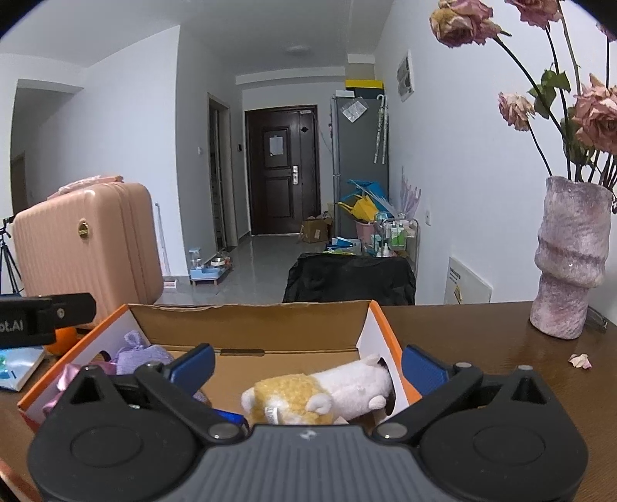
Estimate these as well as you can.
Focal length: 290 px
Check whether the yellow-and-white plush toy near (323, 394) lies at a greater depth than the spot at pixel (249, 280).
No.
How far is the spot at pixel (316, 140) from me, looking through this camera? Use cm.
414.7 centimetres.
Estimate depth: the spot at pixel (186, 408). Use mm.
63 millimetres.
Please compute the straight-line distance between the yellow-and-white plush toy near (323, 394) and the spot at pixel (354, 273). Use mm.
943 millimetres.
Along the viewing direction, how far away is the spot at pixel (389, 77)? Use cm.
210.7 centimetres.
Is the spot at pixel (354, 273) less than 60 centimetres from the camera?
No.
